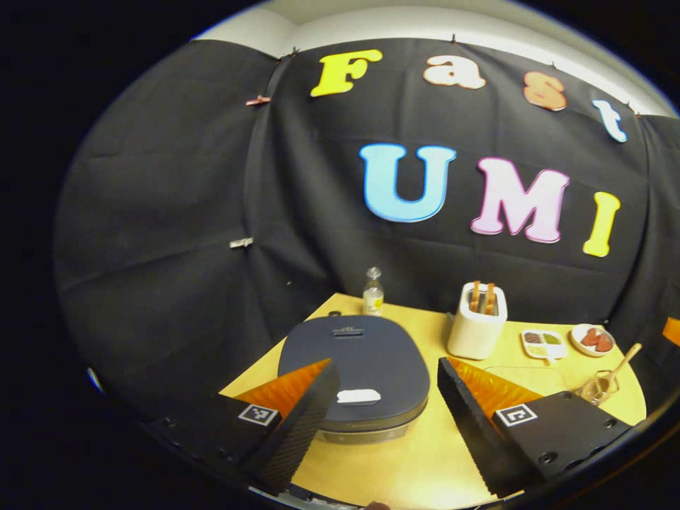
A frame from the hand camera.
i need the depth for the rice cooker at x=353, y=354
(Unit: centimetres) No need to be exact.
31 cm
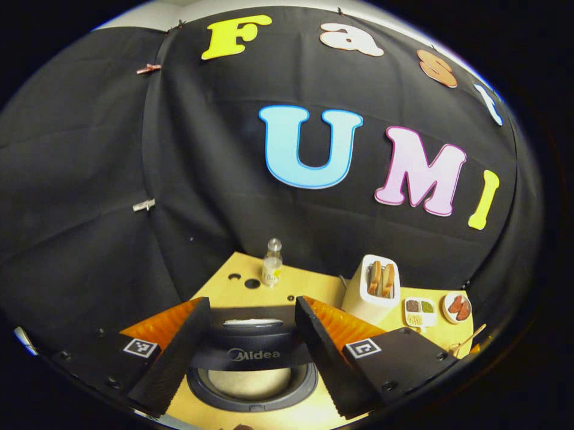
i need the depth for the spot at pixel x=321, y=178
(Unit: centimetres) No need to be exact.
59 cm
